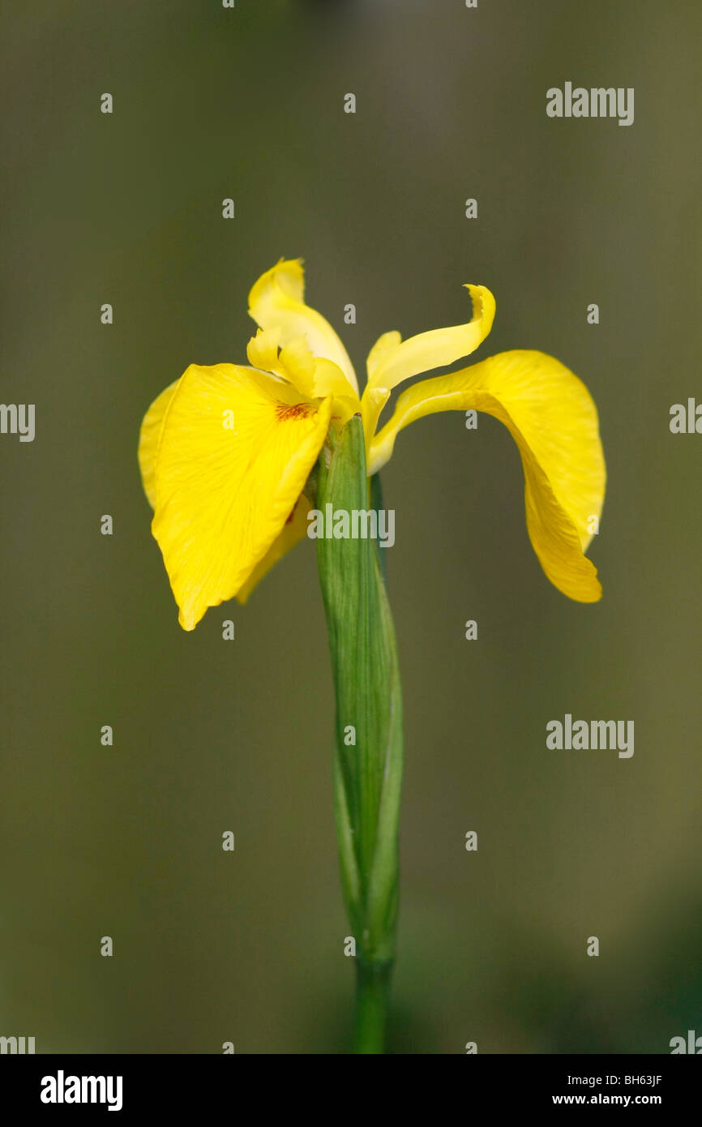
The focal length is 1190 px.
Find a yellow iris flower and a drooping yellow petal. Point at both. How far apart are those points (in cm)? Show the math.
Yellow iris flower: pixel (308, 392), depth ≈ 21.3 cm
Drooping yellow petal: pixel (230, 477), depth ≈ 20.6 cm
Offset across the image ≈ 2.1 cm
Depth offset = 21.3 - 20.6 = 0.7 cm
Distance = sqrt(offset across the image^2 + depth offset^2) = sqrt(2.1^2 + 0.7^2) = 2.2 cm
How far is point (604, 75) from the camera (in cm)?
28.6
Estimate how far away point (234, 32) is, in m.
0.291
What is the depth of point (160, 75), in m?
0.291
